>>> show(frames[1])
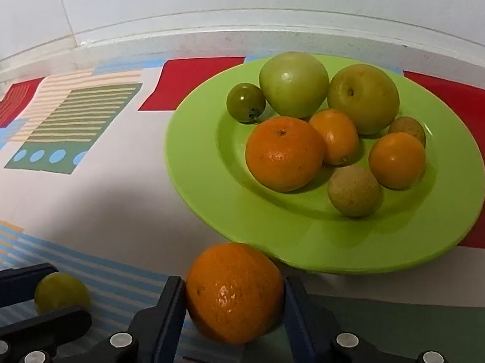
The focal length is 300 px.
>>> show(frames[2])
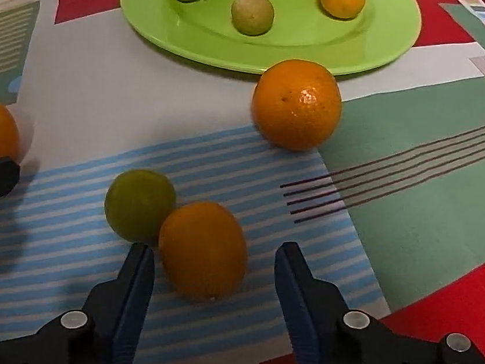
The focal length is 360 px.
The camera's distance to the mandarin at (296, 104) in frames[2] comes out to 144 mm.
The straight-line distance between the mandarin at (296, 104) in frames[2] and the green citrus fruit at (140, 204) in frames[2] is 74 mm.
